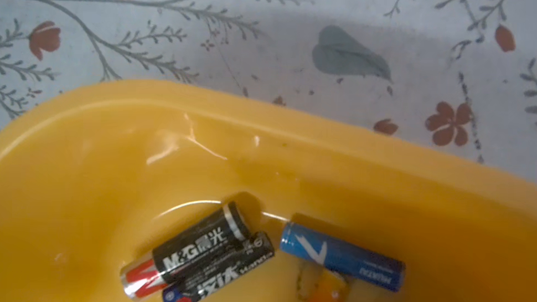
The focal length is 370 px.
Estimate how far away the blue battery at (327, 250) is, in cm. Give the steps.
Real size: about 4.3 cm
Endpoints: (282, 234), (402, 279)
Size in pixels = sqrt((402 - 282)^2 + (279 - 234)^2) = 128 px
Distance = focal length * real size / size in pixels = 370 * 4.3 / 128 = 12.4 cm
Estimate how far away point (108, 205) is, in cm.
13.1
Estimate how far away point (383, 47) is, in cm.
14.7
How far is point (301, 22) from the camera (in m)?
0.153
